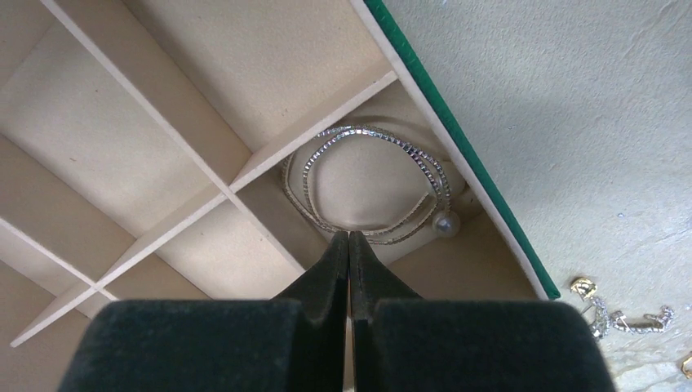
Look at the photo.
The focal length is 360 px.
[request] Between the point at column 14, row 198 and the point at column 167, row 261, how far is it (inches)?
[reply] Measured point to point, the point at column 167, row 261 and the point at column 14, row 198 are 2.6 in apart.
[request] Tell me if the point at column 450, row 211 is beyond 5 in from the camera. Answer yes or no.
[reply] Yes
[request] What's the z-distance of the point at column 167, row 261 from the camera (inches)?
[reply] From the lens, the point at column 167, row 261 is about 7.1 in away.
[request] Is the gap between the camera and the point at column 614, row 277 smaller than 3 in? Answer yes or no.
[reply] No
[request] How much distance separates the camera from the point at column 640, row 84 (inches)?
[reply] The camera sees the point at column 640, row 84 at a depth of 5.2 in.
